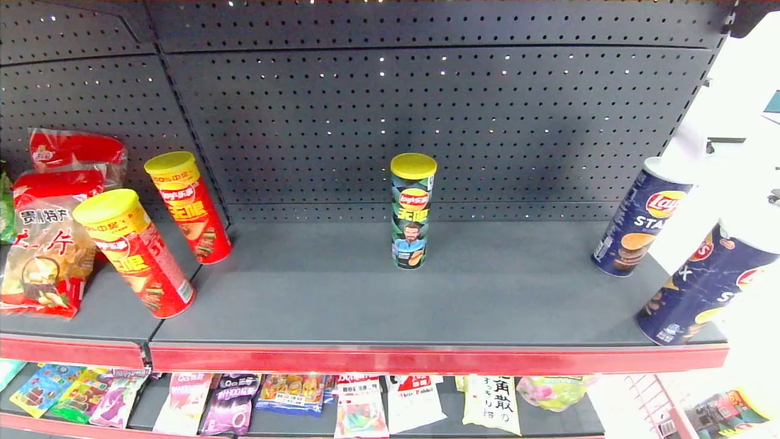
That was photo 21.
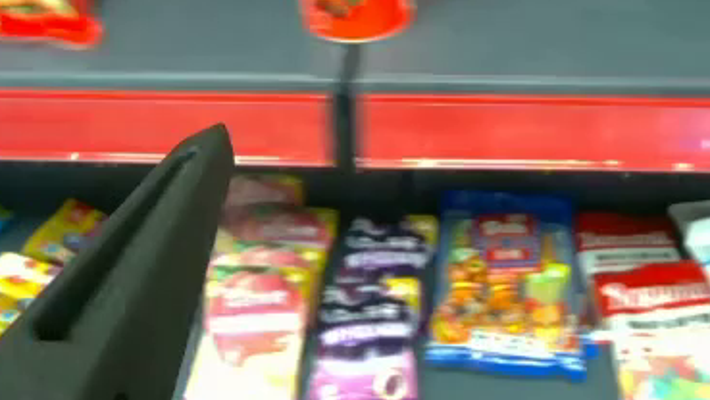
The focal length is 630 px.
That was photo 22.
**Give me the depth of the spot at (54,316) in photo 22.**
0.090 m.

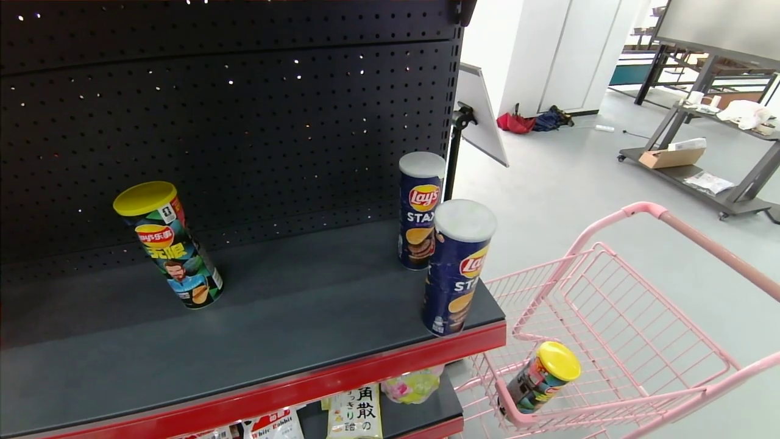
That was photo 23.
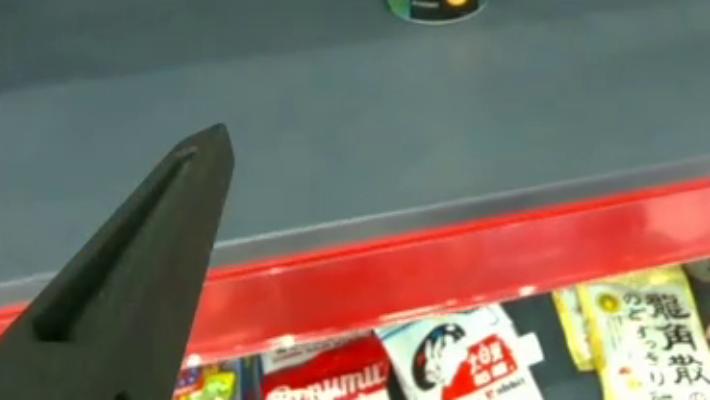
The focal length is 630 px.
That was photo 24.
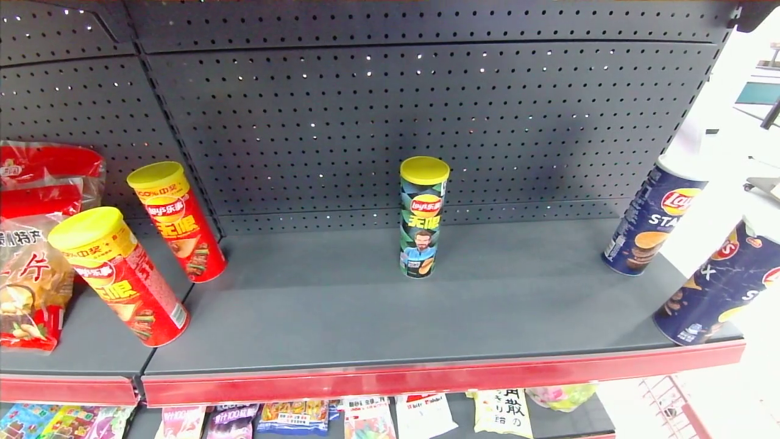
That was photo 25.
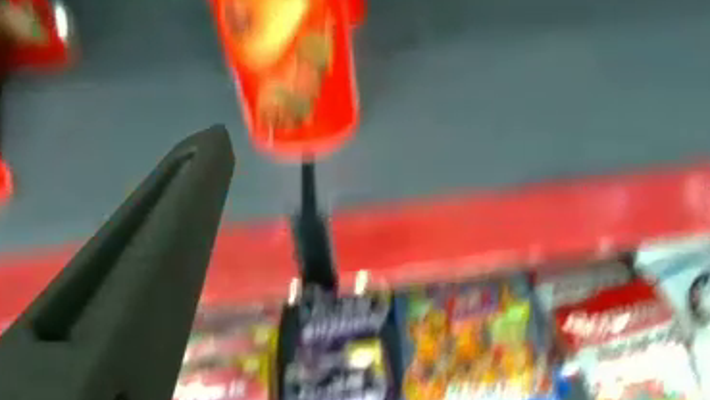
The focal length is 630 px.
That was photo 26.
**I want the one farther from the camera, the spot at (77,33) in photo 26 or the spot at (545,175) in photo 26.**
The spot at (77,33) in photo 26.

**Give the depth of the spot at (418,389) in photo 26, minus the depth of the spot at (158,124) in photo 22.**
0.294 m.

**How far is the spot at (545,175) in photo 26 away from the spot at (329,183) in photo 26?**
0.113 m.

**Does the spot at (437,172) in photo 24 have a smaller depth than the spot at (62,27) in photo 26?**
Yes.

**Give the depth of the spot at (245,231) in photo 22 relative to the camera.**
0.804 m.

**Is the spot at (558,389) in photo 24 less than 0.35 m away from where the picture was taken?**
No.

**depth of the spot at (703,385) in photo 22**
0.618 m.

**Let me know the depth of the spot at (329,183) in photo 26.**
0.338 m.

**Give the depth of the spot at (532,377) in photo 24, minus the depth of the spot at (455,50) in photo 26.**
0.236 m.

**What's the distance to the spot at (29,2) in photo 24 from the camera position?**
0.440 m.

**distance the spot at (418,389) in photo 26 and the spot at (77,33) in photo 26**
0.454 m.

